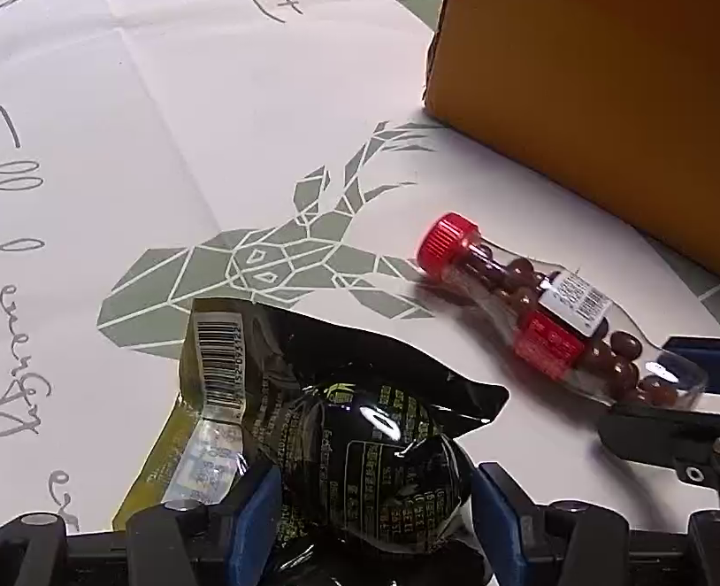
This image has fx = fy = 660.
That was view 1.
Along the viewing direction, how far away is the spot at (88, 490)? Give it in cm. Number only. 16.1
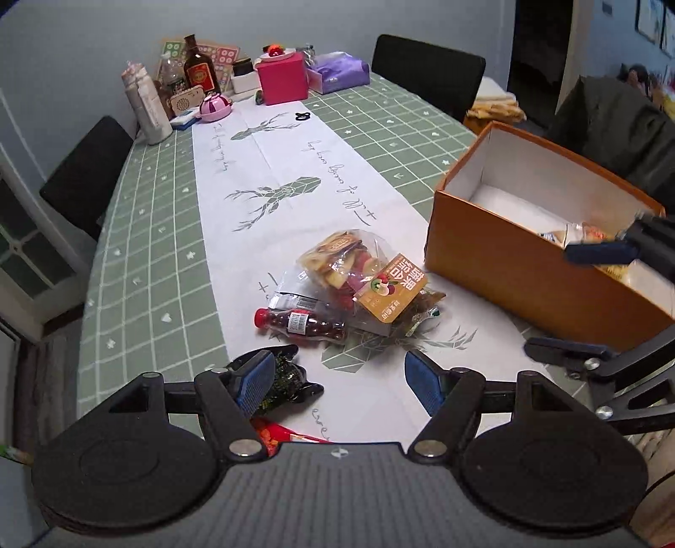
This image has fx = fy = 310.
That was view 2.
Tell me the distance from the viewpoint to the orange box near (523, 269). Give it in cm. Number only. 26.4
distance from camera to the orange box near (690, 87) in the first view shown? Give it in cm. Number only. 20.2
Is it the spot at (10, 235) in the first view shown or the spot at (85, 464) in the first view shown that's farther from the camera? spot at (10, 235) in the first view shown
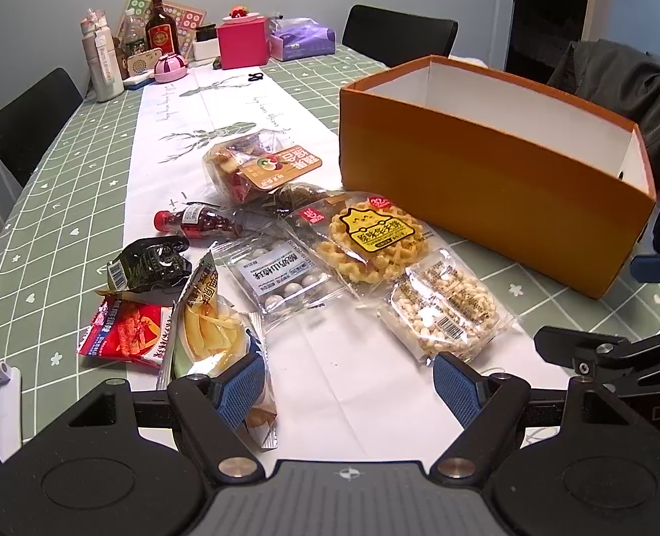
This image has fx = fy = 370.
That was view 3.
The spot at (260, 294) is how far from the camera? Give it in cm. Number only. 27.3
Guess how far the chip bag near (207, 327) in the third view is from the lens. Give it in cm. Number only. 18.0
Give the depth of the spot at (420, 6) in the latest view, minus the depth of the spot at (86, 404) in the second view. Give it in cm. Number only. 82.2
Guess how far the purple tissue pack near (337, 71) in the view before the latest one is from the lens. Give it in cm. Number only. 69.8
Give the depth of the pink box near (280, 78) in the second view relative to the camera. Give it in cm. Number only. 66.7
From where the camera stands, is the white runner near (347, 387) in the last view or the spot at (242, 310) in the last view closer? white runner near (347, 387) in the last view
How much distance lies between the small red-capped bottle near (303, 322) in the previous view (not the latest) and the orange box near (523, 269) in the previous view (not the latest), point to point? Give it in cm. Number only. 22.0
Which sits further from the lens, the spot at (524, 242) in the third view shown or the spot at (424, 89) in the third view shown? spot at (424, 89) in the third view shown
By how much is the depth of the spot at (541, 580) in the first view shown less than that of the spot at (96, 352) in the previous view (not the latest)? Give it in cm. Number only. 23.3
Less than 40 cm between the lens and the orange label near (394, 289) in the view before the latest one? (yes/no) yes
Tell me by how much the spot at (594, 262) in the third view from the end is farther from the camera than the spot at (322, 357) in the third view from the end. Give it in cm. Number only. 9.3
